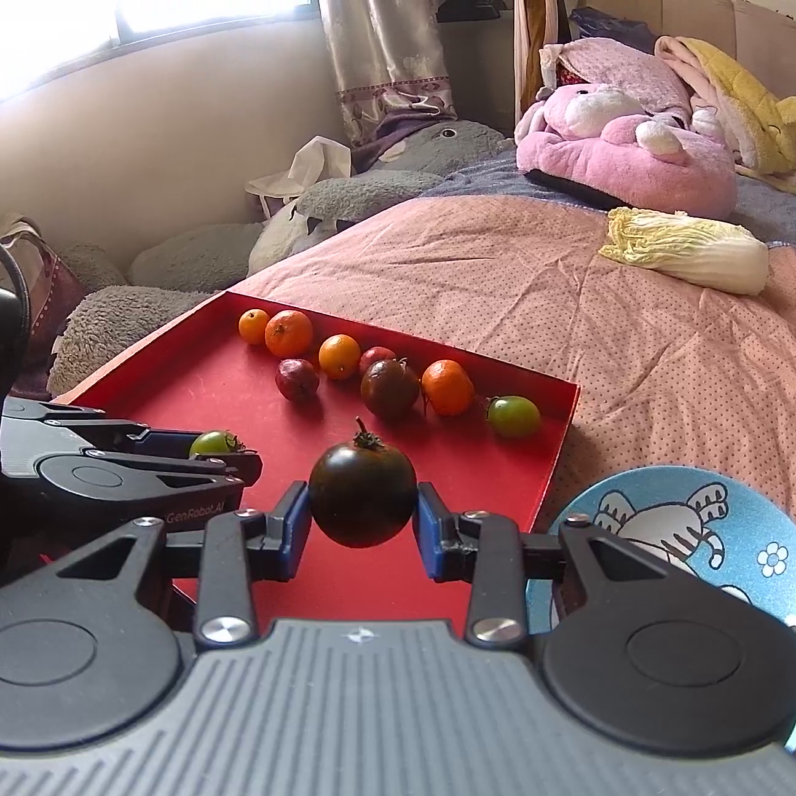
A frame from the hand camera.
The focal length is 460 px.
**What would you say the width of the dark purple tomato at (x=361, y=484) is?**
3.2cm

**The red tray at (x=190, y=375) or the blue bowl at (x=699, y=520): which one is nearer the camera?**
the blue bowl

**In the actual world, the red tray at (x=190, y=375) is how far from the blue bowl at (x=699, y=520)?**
41.0cm

